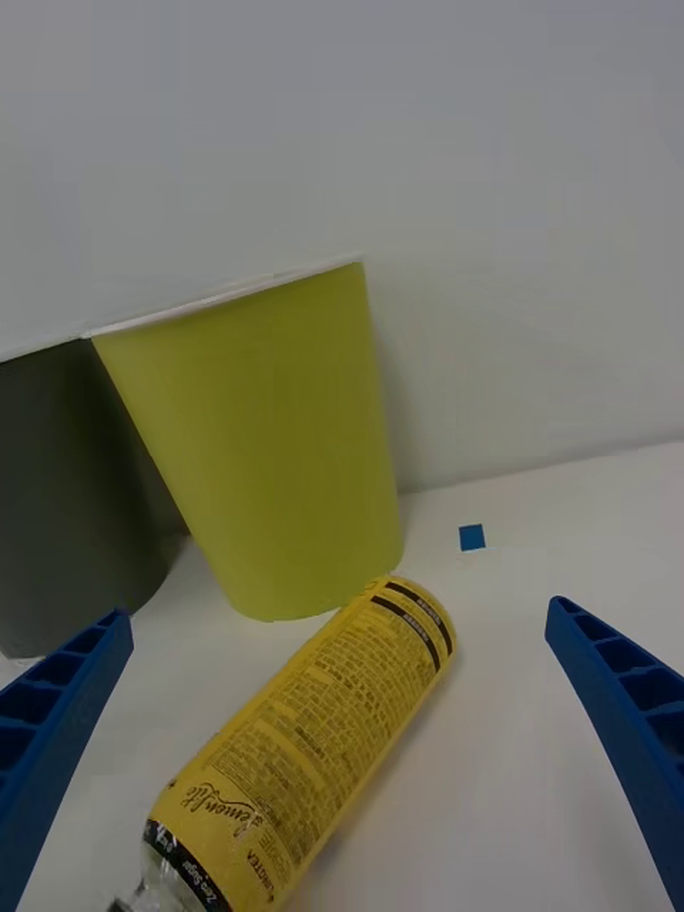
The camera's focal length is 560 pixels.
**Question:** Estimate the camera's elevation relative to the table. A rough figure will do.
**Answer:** 9 inches

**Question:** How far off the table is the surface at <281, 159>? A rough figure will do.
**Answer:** 12 inches

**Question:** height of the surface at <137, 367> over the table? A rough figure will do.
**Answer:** 8 inches

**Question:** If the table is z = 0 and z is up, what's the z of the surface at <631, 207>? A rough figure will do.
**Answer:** 8 inches

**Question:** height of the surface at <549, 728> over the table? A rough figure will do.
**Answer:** 0 inches

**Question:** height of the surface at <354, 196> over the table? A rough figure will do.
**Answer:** 11 inches

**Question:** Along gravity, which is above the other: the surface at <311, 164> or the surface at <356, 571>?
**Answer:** The surface at <311, 164>

